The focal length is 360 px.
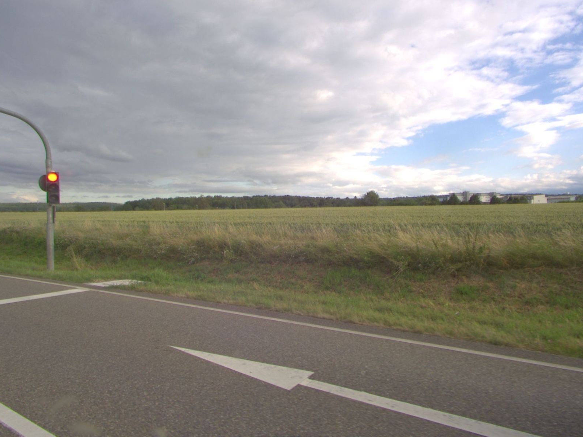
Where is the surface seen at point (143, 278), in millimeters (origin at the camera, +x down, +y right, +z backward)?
(1769, -4521, -10830)

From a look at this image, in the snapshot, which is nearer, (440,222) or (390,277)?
(390,277)

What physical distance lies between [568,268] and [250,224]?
15.6 meters

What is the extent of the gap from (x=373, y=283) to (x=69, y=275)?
8880mm

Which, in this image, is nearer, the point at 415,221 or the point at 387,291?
the point at 387,291

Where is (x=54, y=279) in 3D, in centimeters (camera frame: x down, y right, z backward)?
(170, -689, -1032)

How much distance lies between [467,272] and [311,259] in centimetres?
429

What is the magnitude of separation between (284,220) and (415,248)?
12502 mm

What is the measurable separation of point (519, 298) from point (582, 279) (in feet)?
4.70

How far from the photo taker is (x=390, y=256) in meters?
9.63

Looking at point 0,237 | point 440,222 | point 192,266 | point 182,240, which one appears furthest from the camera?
point 0,237

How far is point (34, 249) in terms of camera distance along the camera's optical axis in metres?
20.0

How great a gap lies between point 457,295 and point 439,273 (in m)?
0.96

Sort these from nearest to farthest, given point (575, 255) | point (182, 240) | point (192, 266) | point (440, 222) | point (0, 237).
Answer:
point (575, 255), point (192, 266), point (182, 240), point (440, 222), point (0, 237)

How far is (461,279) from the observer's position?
8601 millimetres

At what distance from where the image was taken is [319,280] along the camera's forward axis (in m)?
10.0

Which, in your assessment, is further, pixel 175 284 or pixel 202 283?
pixel 202 283

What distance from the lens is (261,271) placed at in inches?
444

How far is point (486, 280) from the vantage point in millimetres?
8371

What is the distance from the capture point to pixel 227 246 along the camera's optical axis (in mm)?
12826

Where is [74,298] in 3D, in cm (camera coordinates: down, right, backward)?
(165, -469, -768)

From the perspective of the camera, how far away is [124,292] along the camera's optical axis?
8160 mm

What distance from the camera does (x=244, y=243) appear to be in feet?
40.7
